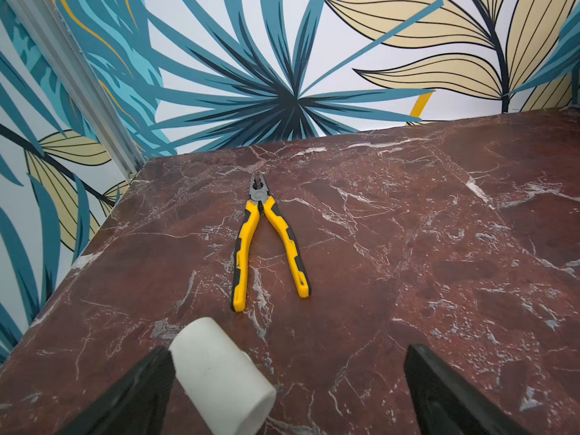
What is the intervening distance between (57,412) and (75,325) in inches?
2.65

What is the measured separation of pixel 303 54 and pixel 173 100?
0.219 meters

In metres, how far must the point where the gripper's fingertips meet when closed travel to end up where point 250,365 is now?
0.056

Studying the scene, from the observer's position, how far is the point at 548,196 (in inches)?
10.30

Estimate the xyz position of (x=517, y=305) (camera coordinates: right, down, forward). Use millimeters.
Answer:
(177, 64, 191)

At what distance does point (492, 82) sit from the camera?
392 mm

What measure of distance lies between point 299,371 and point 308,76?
14.54 inches

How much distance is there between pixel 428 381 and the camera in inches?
3.19

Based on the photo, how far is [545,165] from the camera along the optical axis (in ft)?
0.967

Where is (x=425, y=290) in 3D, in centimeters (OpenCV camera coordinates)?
(11.5, 5.8, 20.8)

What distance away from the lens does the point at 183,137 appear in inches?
17.17

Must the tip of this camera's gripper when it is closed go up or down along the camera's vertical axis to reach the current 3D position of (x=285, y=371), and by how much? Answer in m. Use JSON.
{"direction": "down", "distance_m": 0.056}

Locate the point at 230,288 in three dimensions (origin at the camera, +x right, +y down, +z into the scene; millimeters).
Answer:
(-57, 63, 231)

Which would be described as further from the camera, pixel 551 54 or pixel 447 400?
pixel 551 54

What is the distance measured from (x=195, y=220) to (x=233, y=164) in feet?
0.381

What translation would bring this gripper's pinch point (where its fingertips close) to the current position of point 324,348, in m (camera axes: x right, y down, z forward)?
(0.027, 0.043, 0.091)

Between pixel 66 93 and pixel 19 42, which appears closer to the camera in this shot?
pixel 19 42

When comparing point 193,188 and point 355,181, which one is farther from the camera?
point 193,188

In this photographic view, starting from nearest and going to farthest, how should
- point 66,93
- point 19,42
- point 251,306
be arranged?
1. point 251,306
2. point 19,42
3. point 66,93

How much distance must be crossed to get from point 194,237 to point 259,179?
109 mm

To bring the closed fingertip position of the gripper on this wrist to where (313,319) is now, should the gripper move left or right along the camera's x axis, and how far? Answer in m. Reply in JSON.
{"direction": "right", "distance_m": 0.020}

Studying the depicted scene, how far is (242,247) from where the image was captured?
24.2 centimetres

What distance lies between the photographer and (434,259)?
0.744ft

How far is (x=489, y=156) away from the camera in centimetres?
31.9

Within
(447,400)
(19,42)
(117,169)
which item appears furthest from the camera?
(117,169)

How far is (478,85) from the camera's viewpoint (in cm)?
39.4

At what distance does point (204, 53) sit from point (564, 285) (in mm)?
470
